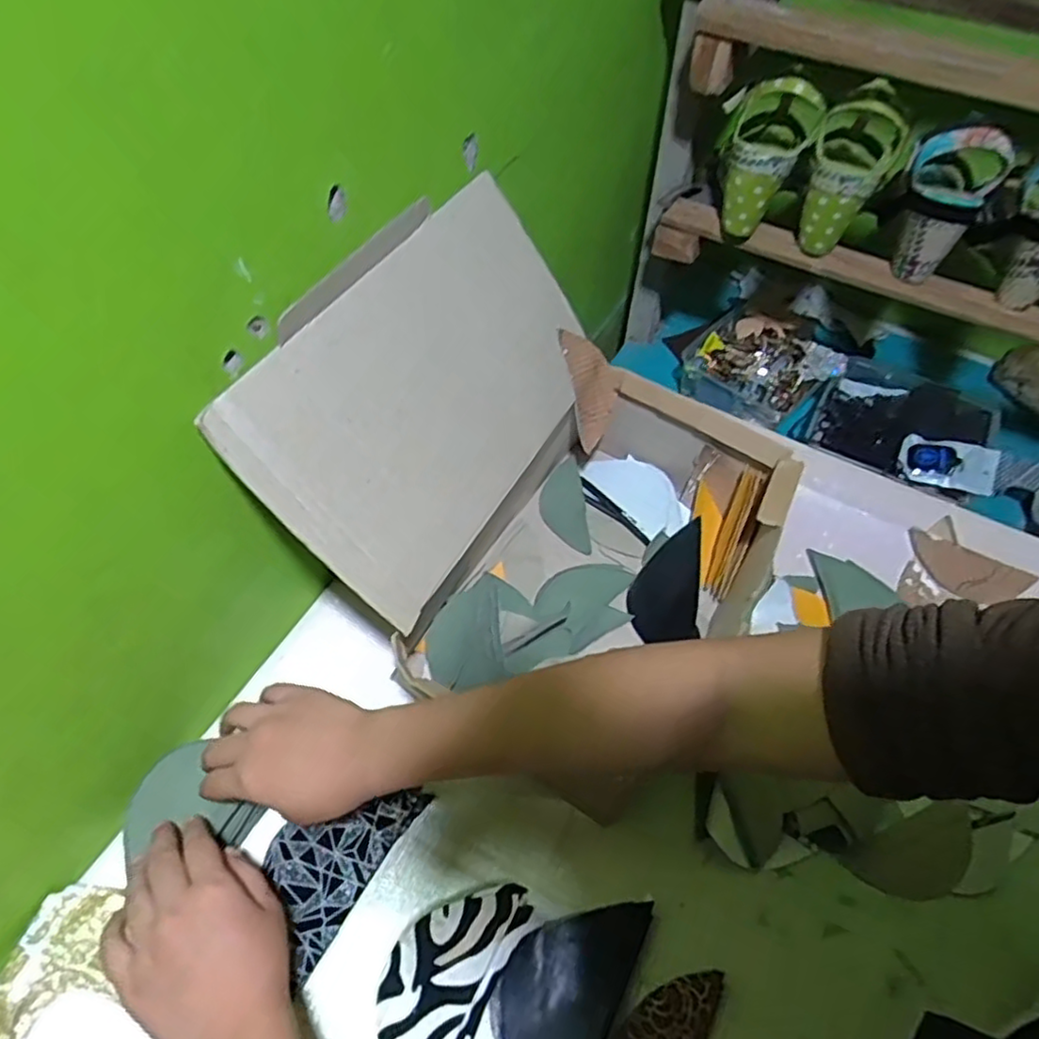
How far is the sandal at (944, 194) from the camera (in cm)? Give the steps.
Opposite edges: (999, 128), (893, 275)
Actual size ≈ 17.2 cm
Size in the image = √((999 − 893)² + (275 − 128)²) = 181 px
Focal length ≈ 680 px
Distance = focal length × actual size / size in the image = 680 × 17.2 / 181 = 64.6 cm
